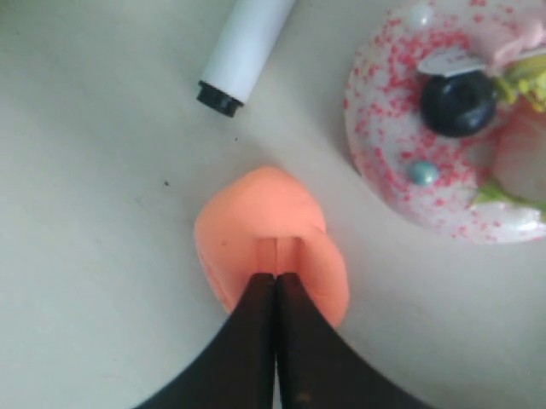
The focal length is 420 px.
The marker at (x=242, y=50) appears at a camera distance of 12.1 cm.
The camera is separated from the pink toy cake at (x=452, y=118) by 8.7 cm.
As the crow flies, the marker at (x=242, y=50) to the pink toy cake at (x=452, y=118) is 6.3 cm.
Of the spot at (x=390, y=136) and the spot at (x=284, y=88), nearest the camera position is the spot at (x=390, y=136).
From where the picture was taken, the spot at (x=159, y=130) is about 13.9 cm away.
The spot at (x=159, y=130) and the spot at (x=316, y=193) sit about 5.5 cm from each other.
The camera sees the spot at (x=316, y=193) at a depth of 13.5 cm.
